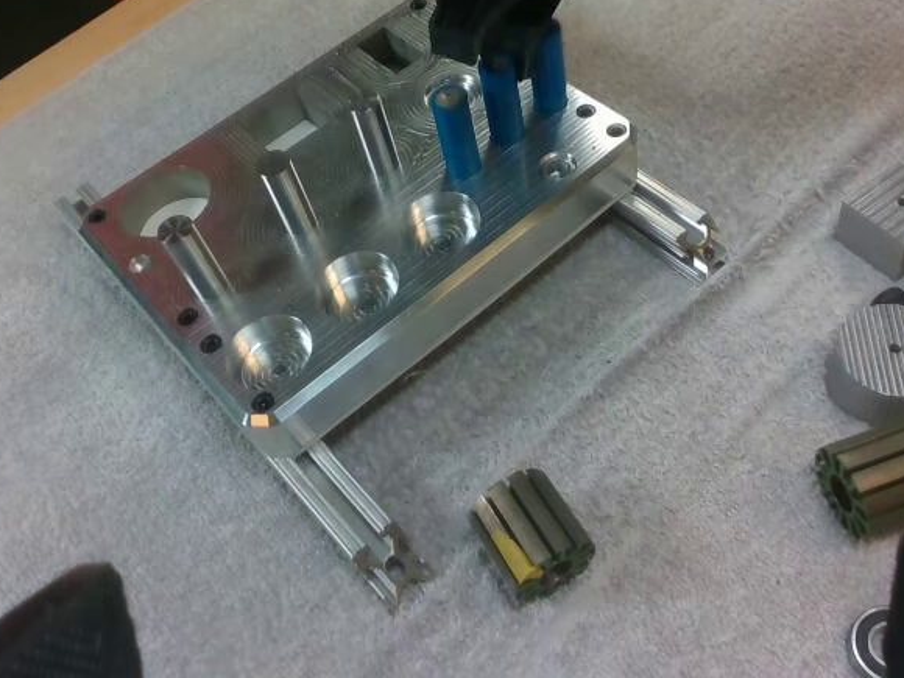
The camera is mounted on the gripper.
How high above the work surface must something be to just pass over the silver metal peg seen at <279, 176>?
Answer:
95 millimeters.
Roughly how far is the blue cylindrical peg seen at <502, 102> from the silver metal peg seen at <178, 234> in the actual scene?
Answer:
162 millimeters.
